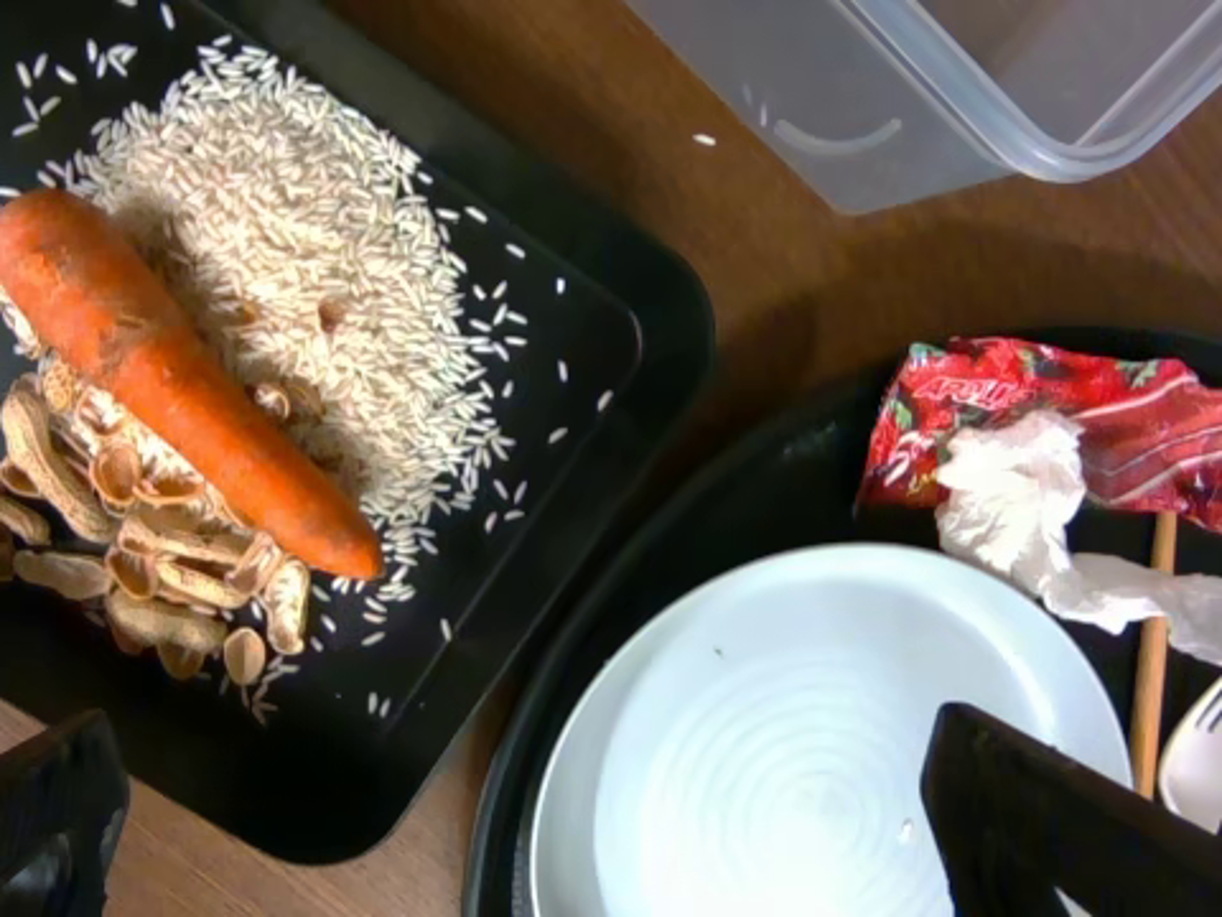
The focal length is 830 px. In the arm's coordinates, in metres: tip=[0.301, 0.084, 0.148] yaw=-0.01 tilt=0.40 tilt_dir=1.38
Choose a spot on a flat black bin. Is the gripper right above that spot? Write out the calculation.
Flat black bin: pixel (530, 383)
Going straight down, the gripper lands at: (487, 540)
Gap right in the picture ≈ 0.013 m
Gap up in the picture ≈ 0.048 m
Picture right, in the arm's axes = (cos(yaw), sin(yaw)) = (cos(-0.01), sin(-0.01)) = (1.000, -0.010)
Picture up, in the arm's axes = (-sin(yaw), cos(yaw)) = (0.010, 1.000)
Move = gap right × picture right + gap up × picture up = 0.013 × (1.000, -0.010) + 0.048 × (0.010, 1.000) = (0.013, 0.048) m
New position = tip + move = (0.301, 0.084) + (0.013, 0.048) = (0.314, 0.132) m
Distance to move = √(0.013² + 0.048²) = 0.050 m
Lined up (within 0.02 m)? 0.050 ≥ 0.02, so no
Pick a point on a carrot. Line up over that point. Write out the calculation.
Carrot: pixel (174, 383)
Going straight down, the gripper lands at: (487, 540)
Gap right in the picture ≈ -0.080 m
Gap up in the picture ≈ 0.046 m
Picture right, in the arm's axes = (cos(yaw), sin(yaw)) = (cos(-0.01), sin(-0.01)) = (1.000, -0.010)
Picture up, in the arm's axes = (-sin(yaw), cos(yaw)) = (0.010, 1.000)
Move = gap right × picture right + gap up × picture up = -0.080 × (1.000, -0.010) + 0.046 × (0.010, 1.000) = (-0.080, 0.047) m
New position = tip + move = (0.301, 0.084) + (-0.080, 0.047) = (0.221, 0.131) m
Distance to move = √((-0.080)² + 0.047²) = 0.093 m
Already lined up (within 0.02 m)? 0.093 ≥ 0.02, so no
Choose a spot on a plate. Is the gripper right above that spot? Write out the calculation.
Plate: pixel (833, 739)
Going straight down, the gripper lands at: (487, 540)
Gap right in the picture ≈ 0.111 m
Gap up in the picture ≈ -0.065 m
Picture right, in the arm's axes = (cos(yaw), sin(yaw)) = (cos(-0.01), sin(-0.01)) = (1.000, -0.010)
Picture up, in the arm's axes = (-sin(yaw), cos(yaw)) = (0.010, 1.000)
Move = gap right × picture right + gap up × picture up = 0.111 × (1.000, -0.010) + (-0.065) × (0.010, 1.000) = (0.110, -0.066) m
New position = tip + move = (0.301, 0.084) + (0.110, -0.066) = (0.411, 0.018) m
Distance to move = √(0.110² + (-0.066)²) = 0.128 m
Lined up (within 0.02 m)? 0.128 ≥ 0.02, so no
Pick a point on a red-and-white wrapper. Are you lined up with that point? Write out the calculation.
Red-and-white wrapper: pixel (1141, 439)
Going straight down, the gripper lands at: (487, 540)
Gap right in the picture ≈ 0.203 m
Gap up in the picture ≈ 0.033 m
Picture right, in the arm's axes = (cos(yaw), sin(yaw)) = (cos(-0.01), sin(-0.01)) = (1.000, -0.010)
Picture up, in the arm's axes = (-sin(yaw), cos(yaw)) = (0.010, 1.000)
Move = gap right × picture right + gap up × picture up = 0.203 × (1.000, -0.010) + 0.033 × (0.010, 1.000) = (0.203, 0.031) m
New position = tip + move = (0.301, 0.084) + (0.203, 0.031) = (0.504, 0.115) m
Distance to move = √(0.203² + 0.031²) = 0.205 m
Lined up (within 0.02 m)? 0.205 ≥ 0.02, so no
